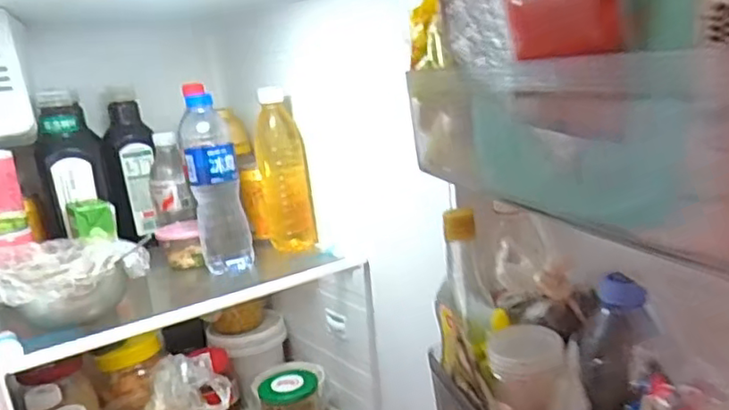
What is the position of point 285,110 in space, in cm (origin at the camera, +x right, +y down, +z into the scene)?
(-10.6, -12.8, 84.4)

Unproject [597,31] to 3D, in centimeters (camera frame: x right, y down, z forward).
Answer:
(10.5, -7.8, 27.0)

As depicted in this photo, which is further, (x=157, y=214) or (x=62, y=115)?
(x=157, y=214)

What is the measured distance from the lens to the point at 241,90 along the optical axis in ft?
3.459

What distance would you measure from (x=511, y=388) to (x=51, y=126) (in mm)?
675

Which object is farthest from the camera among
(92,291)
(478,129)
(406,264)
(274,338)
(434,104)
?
(274,338)

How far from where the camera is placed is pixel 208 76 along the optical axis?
1045 millimetres

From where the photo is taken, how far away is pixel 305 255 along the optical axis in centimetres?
87.5

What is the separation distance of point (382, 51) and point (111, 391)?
634 mm

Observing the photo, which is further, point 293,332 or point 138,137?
point 293,332

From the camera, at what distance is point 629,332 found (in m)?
0.402

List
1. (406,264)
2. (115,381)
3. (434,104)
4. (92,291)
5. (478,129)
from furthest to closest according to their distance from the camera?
1. (115,381)
2. (406,264)
3. (92,291)
4. (434,104)
5. (478,129)

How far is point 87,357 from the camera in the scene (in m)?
0.916

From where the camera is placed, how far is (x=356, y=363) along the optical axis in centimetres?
88.3

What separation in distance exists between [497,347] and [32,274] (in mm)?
513

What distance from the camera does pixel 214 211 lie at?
78.4cm

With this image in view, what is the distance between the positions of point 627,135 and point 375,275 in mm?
535

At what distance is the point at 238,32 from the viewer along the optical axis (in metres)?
1.013

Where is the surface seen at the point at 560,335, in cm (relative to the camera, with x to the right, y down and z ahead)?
(14.3, 9.5, 42.6)

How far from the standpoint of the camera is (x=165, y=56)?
1.020m

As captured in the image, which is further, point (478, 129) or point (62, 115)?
point (62, 115)

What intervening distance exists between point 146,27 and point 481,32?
29.91 inches

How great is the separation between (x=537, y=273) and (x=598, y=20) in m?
0.237
